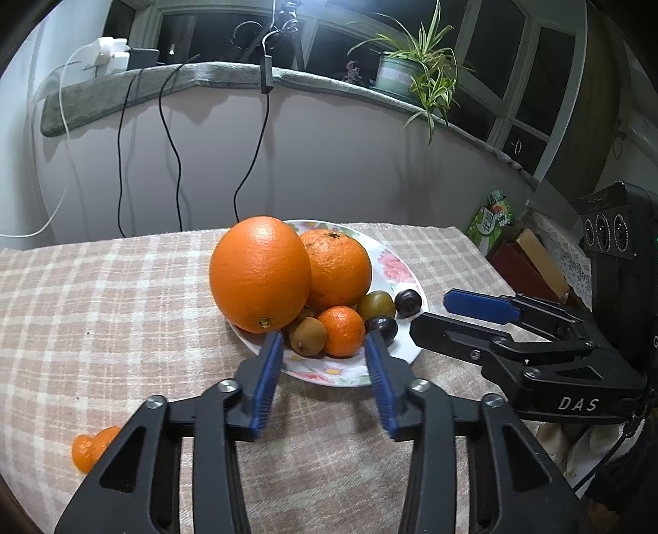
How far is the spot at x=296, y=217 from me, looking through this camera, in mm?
That's 523 millimetres.
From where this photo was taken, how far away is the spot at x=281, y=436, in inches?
It's 5.4 inches away.
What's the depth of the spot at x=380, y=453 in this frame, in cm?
Around 13.7 centimetres.
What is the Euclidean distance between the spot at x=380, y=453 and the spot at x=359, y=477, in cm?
approx 2.3 centimetres
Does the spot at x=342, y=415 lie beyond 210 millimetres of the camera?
no
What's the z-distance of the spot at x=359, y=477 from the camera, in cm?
Somewhere near 12.2 centimetres.
